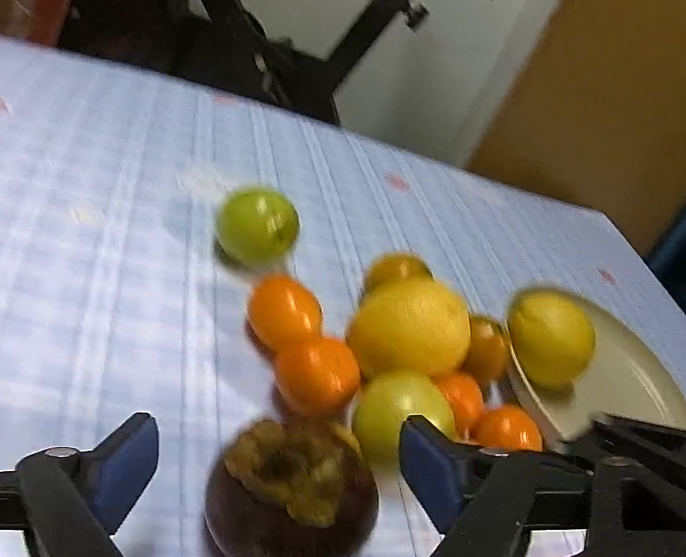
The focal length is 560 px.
(1) Where in the image do you see a large yellow fruit, and how far from the camera (in millimetres)?
Solution: x=409, y=327, 276 millimetres
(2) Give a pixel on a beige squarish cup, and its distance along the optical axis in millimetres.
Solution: Not in the image.
(3) whether the point at x=124, y=201 is farther from the viewer than the point at x=669, y=240
Solution: No.
(4) How far is the lemon @ x=550, y=337 from where the picture was taken?
Solution: ~336 millimetres.
(5) Between the point at x=336, y=523 and the point at x=123, y=185, which is at greater depth?
Solution: The point at x=123, y=185.
